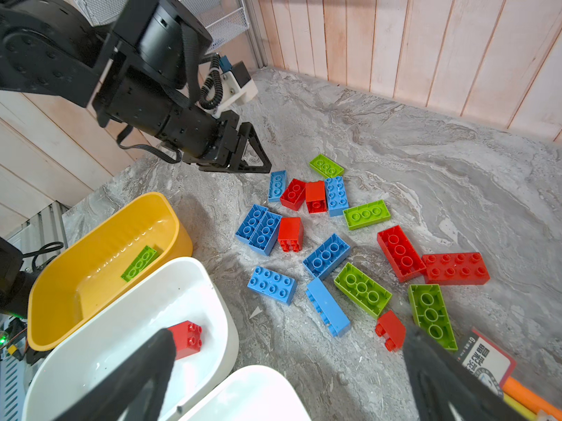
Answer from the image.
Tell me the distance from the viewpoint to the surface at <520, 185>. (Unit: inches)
~13.1 in
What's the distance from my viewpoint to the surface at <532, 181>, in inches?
~13.1 in
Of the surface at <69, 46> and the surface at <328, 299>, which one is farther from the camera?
The surface at <328, 299>
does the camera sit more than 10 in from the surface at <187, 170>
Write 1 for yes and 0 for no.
1
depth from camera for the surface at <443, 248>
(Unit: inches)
~12.4 in
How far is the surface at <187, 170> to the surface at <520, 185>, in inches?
~24.4 in
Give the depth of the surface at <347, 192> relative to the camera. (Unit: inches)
~16.2 in
